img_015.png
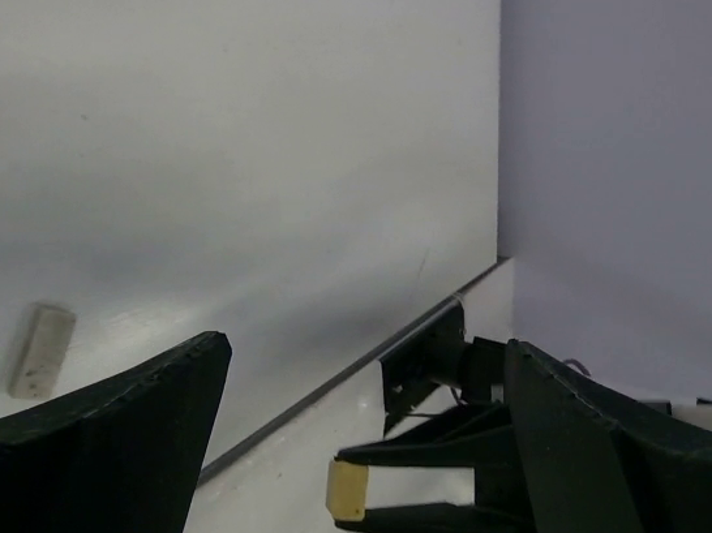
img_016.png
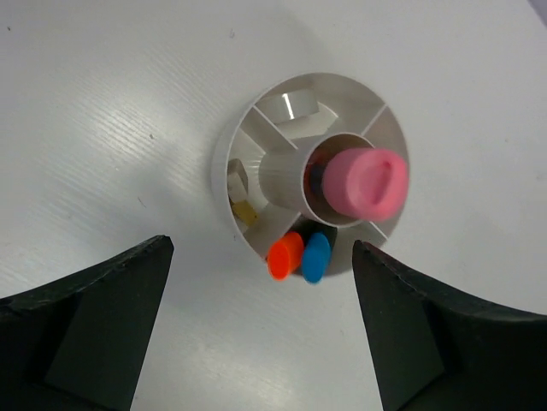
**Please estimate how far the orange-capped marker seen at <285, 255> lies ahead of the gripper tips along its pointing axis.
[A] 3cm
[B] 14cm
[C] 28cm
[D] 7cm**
[A] 3cm

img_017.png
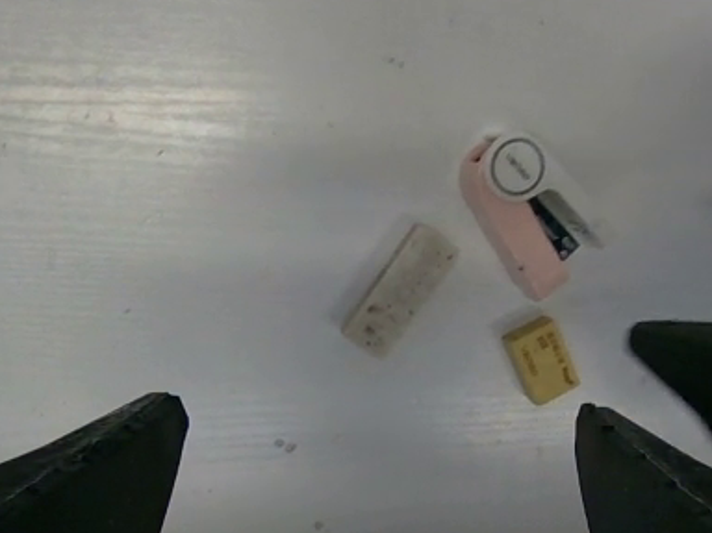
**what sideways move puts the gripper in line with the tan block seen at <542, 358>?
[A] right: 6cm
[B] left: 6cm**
[A] right: 6cm

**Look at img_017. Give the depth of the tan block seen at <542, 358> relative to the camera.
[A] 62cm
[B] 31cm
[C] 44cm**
[B] 31cm

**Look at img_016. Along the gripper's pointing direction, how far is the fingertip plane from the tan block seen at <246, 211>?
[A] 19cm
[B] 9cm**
[B] 9cm

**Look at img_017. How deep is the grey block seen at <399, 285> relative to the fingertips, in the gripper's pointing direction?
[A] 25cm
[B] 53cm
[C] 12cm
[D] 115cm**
[C] 12cm

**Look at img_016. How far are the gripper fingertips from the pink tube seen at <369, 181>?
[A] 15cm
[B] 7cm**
[B] 7cm

